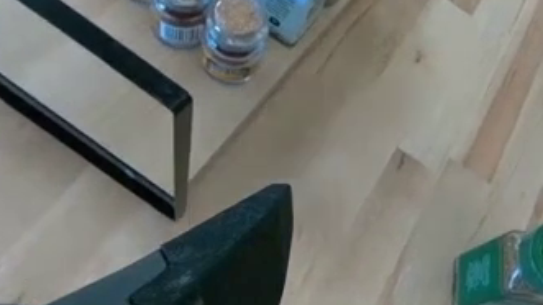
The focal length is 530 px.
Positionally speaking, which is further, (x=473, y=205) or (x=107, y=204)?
(x=473, y=205)

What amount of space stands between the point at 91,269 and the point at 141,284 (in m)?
0.323

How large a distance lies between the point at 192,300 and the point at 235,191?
33.9 cm

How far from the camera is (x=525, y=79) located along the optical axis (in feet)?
1.618

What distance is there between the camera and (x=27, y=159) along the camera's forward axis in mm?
394

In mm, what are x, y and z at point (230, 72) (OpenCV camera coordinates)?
(-26, -54, 370)

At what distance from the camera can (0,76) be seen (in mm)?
367

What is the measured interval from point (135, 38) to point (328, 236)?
0.649 ft

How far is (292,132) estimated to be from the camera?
1.415 ft

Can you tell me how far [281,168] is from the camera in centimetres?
41.8

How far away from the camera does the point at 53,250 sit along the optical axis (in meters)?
0.374

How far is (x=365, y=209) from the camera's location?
1.363 ft

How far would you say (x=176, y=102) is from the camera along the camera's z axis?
0.223 meters

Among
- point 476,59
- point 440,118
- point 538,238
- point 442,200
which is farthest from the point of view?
point 476,59

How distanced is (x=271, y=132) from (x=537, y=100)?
0.879 feet

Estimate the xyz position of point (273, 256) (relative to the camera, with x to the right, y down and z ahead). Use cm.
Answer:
(0.1, 1.8, 9.6)

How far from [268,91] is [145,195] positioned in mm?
110

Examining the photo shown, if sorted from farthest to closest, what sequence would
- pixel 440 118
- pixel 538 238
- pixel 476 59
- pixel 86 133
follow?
pixel 476 59 > pixel 440 118 > pixel 86 133 > pixel 538 238

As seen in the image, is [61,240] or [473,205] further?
[473,205]

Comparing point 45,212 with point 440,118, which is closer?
point 45,212

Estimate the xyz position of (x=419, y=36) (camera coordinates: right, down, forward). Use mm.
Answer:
(141, -111, 490)

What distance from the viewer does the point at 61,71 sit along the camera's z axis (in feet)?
1.216

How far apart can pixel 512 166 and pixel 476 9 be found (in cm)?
17.6
